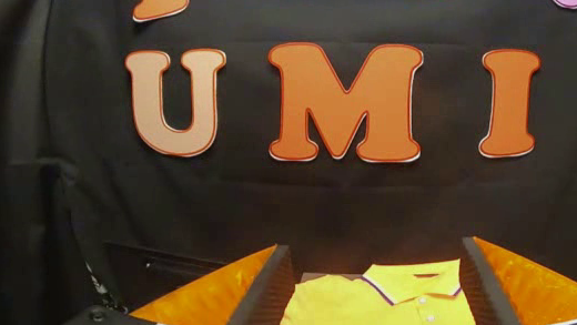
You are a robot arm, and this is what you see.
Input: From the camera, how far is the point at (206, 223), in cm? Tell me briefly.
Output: The point at (206, 223) appears at a camera distance of 100.2cm.
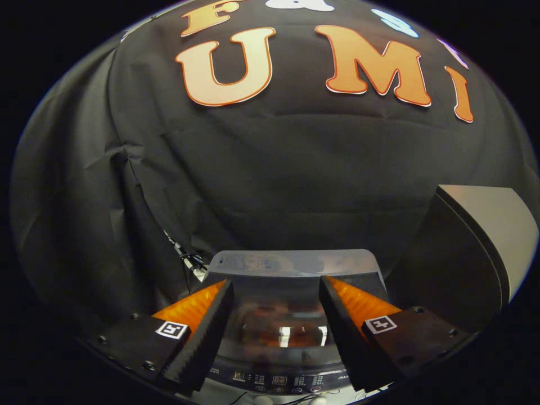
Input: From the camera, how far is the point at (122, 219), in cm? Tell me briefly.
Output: The point at (122, 219) appears at a camera distance of 48.5cm.
